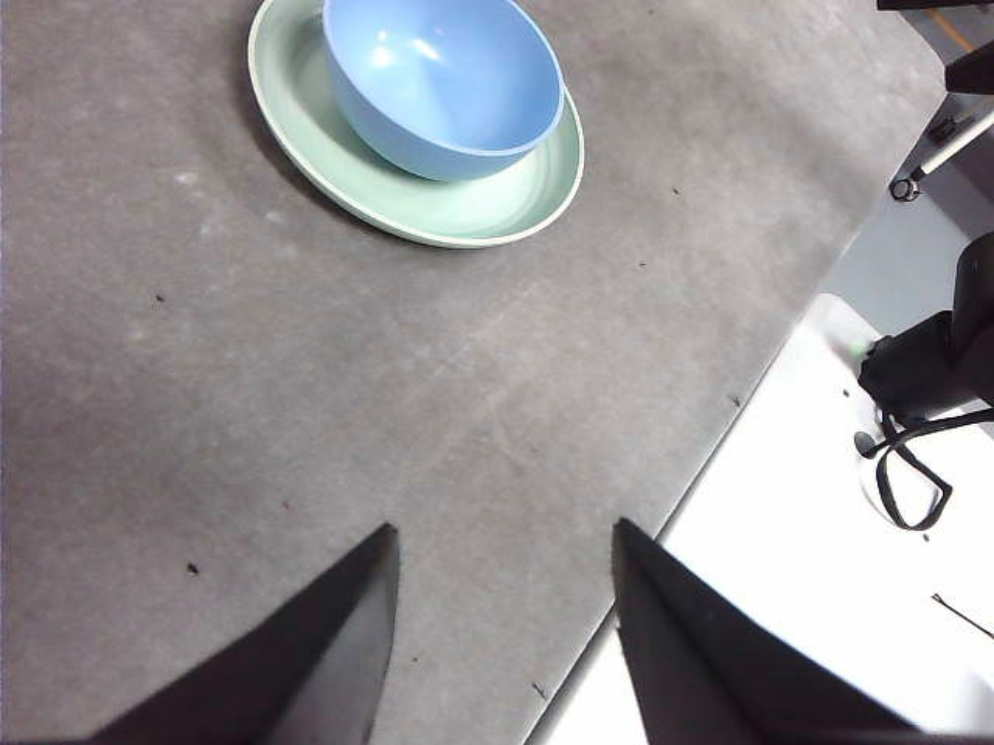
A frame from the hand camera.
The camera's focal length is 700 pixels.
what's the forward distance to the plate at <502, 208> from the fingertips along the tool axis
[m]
0.329m

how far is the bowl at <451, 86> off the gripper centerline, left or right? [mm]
left 37mm

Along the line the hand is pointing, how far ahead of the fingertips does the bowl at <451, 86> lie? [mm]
372mm

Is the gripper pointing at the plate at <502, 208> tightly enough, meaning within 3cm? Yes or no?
yes

